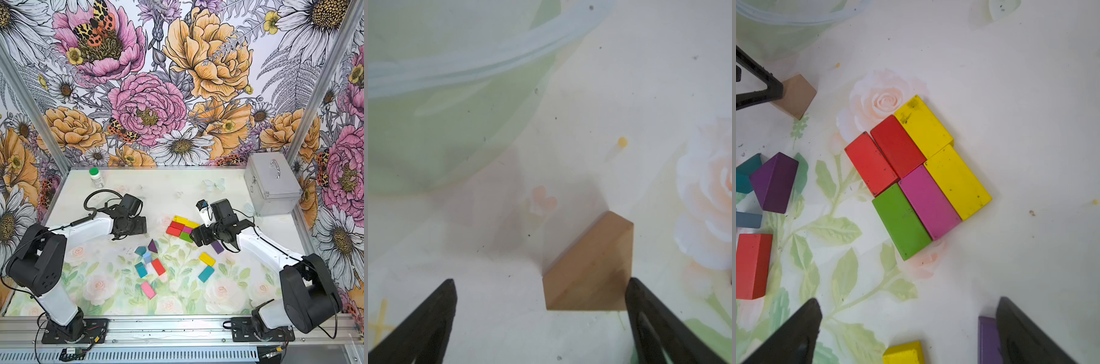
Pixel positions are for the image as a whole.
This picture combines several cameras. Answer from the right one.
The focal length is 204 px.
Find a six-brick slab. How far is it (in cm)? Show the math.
Position in the image: (918, 176)
Edges: (879, 124), (949, 230)
Span in pixels = √((949 − 879)² + (230 − 124)²) = 127 px
Real span ≈ 11.9 cm
Depth = focal length × real span ÷ span in pixels = 204 × 11.9 ÷ 127 = 19.1 cm
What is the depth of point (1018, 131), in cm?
19.2
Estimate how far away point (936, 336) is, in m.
0.172
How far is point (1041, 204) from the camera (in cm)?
17.5
